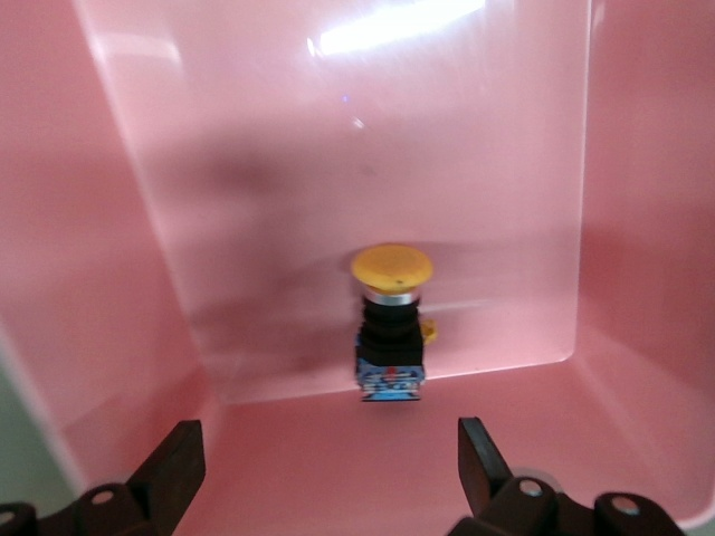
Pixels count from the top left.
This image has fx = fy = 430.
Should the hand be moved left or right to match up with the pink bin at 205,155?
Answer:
Going by the photo, left.
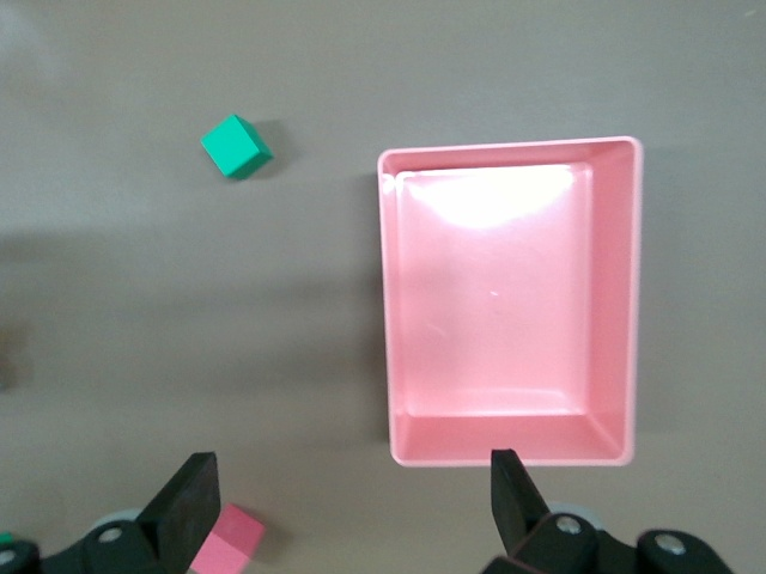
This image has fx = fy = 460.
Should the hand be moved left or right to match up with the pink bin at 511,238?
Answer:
Going by the photo, right.
